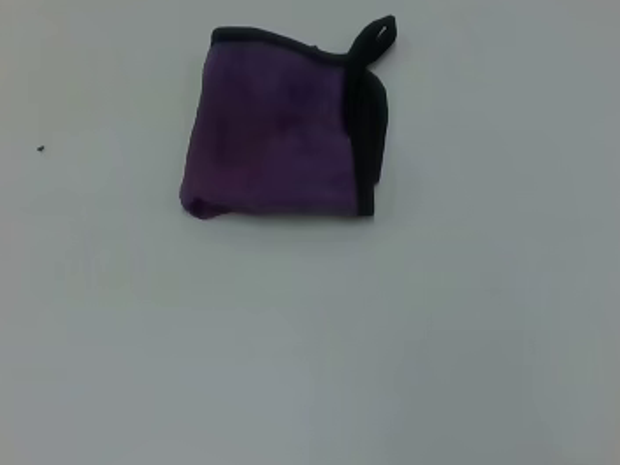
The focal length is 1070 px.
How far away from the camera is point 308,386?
51.1 centimetres

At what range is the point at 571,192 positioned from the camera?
574 millimetres

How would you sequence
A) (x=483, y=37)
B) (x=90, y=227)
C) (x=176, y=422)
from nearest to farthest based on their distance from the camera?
(x=176, y=422), (x=90, y=227), (x=483, y=37)

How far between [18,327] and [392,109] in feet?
0.778

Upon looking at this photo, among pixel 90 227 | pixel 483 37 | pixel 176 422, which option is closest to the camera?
pixel 176 422

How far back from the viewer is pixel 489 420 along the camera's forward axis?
0.503 metres

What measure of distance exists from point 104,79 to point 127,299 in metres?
0.148

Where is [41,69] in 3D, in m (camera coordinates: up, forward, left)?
(0.095, 0.621, 0.156)

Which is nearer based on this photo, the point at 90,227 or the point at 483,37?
the point at 90,227

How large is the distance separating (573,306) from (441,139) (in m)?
0.120

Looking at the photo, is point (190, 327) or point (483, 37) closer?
point (190, 327)

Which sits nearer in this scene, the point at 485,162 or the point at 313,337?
the point at 313,337

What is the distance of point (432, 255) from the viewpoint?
1.813 ft

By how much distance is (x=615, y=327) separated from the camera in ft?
1.739

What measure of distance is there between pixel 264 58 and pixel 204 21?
71 millimetres

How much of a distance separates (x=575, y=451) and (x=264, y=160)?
211 millimetres

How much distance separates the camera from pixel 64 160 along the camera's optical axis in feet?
1.919

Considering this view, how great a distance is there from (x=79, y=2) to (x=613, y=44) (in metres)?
0.318

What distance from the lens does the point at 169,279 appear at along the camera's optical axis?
54.4 cm

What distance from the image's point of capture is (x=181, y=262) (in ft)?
1.803

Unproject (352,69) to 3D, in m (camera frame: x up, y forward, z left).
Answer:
(0.092, 0.606, -0.024)

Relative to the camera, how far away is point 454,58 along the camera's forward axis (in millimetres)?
626

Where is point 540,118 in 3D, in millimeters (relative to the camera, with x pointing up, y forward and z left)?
(64, 601, -128)
